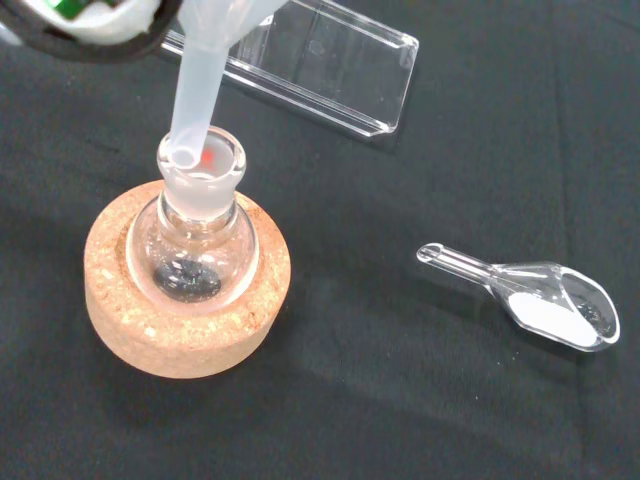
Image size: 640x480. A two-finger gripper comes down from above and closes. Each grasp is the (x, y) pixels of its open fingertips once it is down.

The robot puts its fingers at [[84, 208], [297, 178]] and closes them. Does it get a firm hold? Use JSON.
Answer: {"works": true}

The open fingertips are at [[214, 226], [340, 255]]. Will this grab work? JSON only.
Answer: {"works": false, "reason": "finger_hits_object"}

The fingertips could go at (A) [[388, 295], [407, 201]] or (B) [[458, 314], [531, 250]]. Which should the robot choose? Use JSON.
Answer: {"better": "B", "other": "slips"}

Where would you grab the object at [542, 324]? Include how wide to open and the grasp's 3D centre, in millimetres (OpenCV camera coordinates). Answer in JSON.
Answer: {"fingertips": [[517, 333], [521, 261]], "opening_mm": 45, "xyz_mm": [99, 28, 309]}

